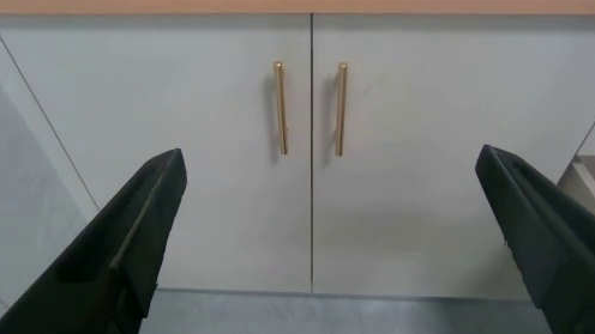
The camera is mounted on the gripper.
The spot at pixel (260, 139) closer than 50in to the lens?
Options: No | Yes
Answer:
Yes
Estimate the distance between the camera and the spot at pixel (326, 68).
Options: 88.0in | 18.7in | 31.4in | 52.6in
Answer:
18.7in
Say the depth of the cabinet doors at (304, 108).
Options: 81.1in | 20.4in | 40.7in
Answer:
20.4in
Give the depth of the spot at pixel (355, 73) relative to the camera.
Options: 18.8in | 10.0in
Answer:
18.8in
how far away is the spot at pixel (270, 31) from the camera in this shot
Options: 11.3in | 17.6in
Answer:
17.6in
